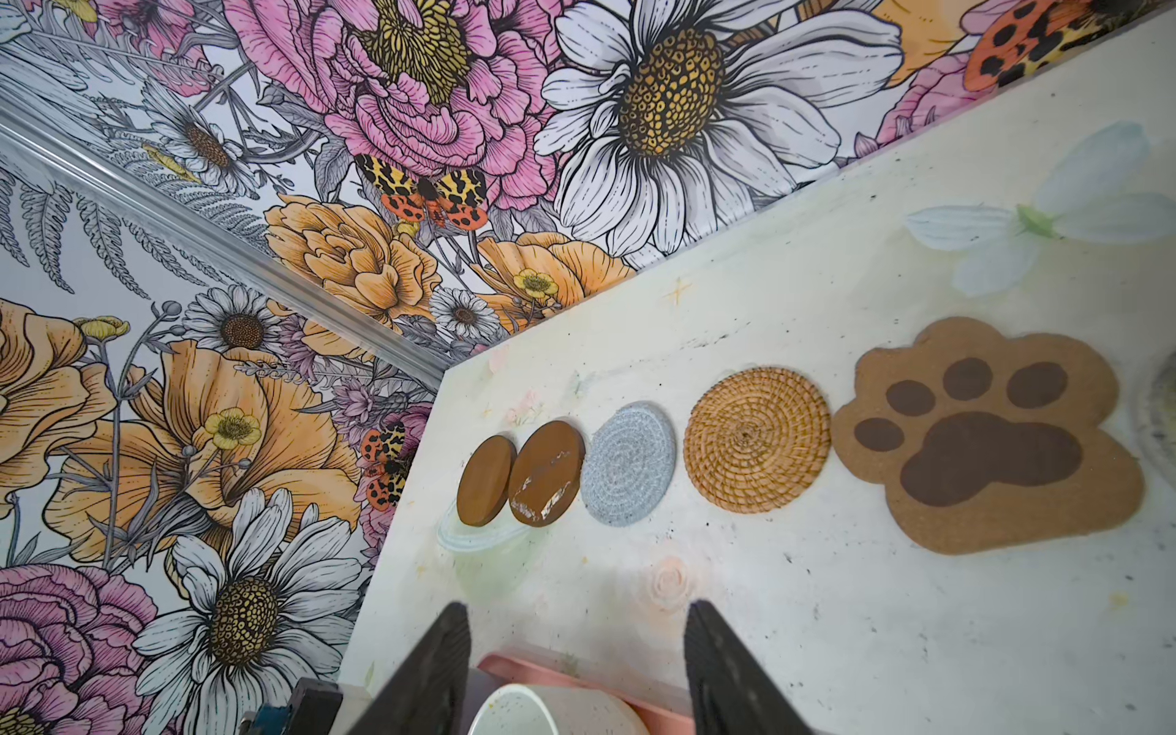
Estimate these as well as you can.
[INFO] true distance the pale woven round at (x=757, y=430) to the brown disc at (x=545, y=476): 8.7 inches
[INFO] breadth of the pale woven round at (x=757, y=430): 4.1 inches
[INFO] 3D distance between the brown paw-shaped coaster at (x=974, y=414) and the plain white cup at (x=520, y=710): 11.6 inches
